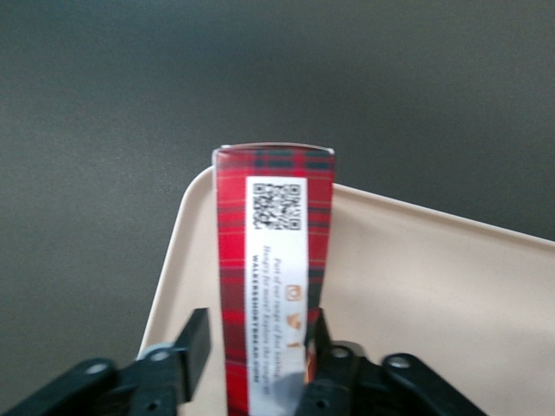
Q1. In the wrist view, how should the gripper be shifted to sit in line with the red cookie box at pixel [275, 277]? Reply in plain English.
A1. To point right at the red cookie box at pixel [275, 277], I need to shift 0.010 m to the right and 0.039 m up.

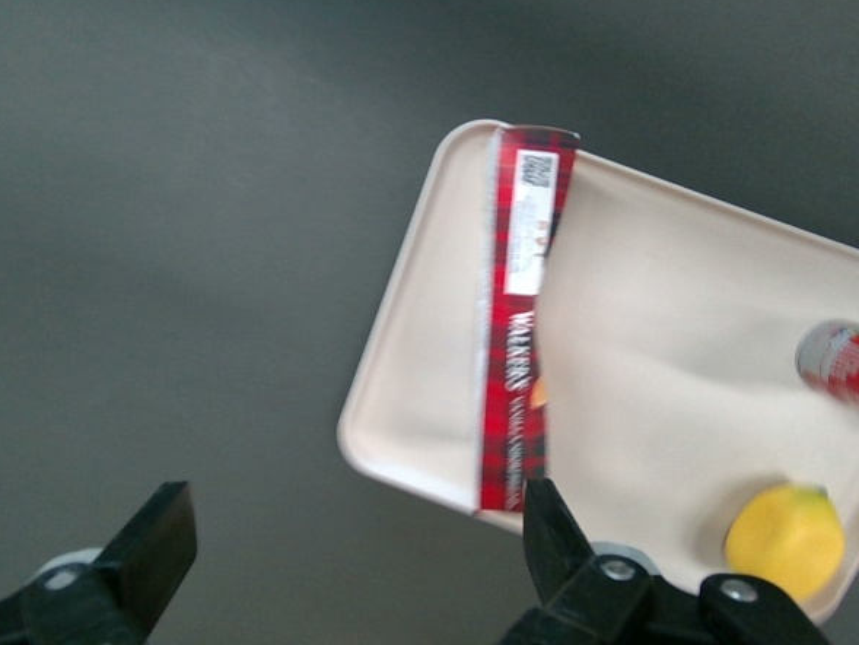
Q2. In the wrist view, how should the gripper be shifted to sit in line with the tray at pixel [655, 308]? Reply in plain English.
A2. To point right at the tray at pixel [655, 308], I need to shift 0.191 m to the right and 0.010 m up.

